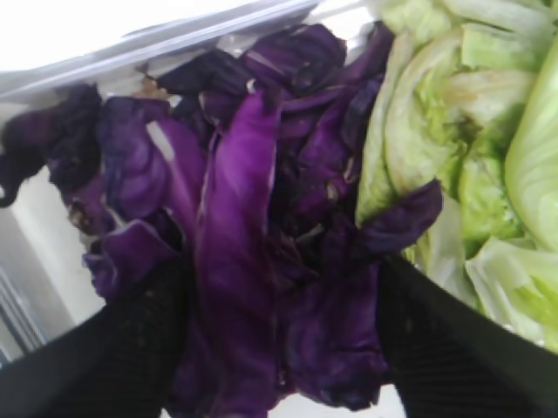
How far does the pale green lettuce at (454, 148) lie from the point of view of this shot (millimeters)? approximately 137 millimeters
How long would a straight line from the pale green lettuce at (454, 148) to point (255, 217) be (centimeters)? approximately 6.8 centimeters
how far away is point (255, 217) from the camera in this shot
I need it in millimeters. approximately 118 millimeters
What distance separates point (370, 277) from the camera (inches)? approximately 5.3 inches
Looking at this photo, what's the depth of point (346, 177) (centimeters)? approximately 13.9 centimeters
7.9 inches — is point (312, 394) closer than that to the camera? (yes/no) yes
